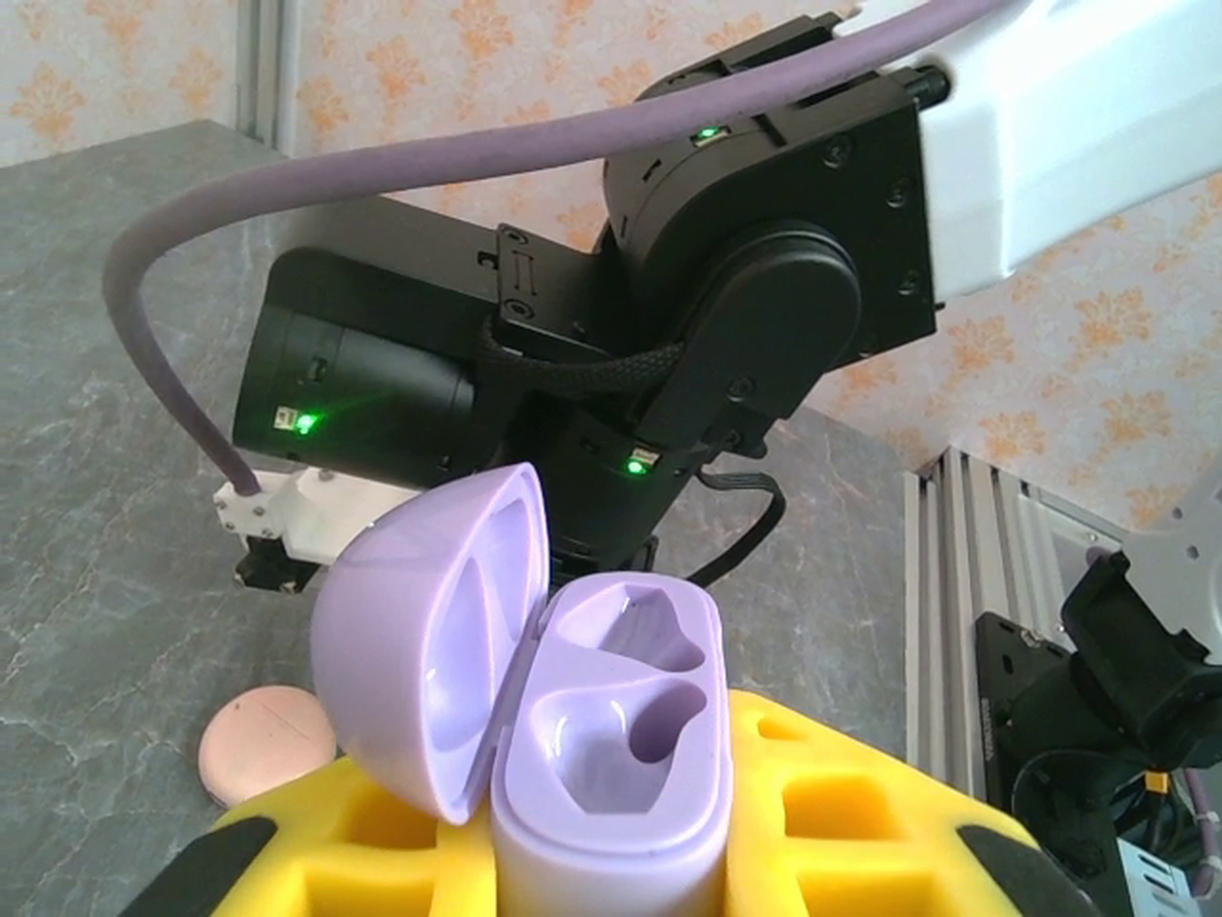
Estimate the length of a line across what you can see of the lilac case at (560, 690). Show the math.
Actual size ≈ 3.7 cm
Edge pixels: (320, 696), (725, 687)
Size in pixels = sqrt((725 - 320)^2 + (696 - 687)^2) = 405 px
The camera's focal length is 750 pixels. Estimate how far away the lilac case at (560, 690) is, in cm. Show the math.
Depth = focal length * actual size / size in pixels = 750 * 3.7 / 405 = 6.9 cm
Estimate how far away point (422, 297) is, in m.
0.168
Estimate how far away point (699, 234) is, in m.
0.151
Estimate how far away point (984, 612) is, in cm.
50.9
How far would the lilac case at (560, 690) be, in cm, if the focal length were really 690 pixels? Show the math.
Depth = focal length * actual size / size in pixels = 690 * 3.7 / 405 = 6.3 cm
